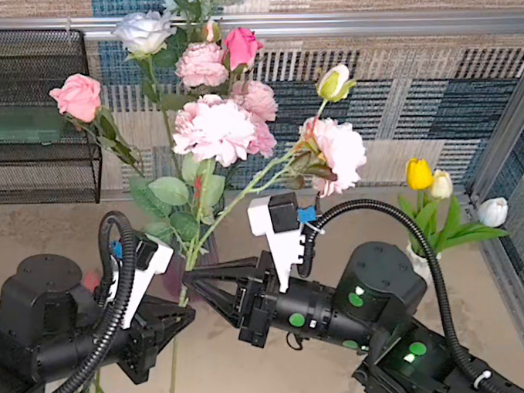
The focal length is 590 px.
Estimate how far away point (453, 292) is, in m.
1.074
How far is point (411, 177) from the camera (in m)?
0.836
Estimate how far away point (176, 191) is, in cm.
59.1
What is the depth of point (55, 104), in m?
0.759
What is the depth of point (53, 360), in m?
0.544
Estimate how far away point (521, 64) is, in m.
1.050
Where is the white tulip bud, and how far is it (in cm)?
(494, 211), 78.3 cm
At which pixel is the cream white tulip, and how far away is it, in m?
(441, 185), 0.828 m
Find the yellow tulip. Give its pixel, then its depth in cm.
(419, 176), 83.3 cm
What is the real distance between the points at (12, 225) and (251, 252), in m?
0.485
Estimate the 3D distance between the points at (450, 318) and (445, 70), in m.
0.676
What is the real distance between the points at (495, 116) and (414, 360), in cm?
79.6
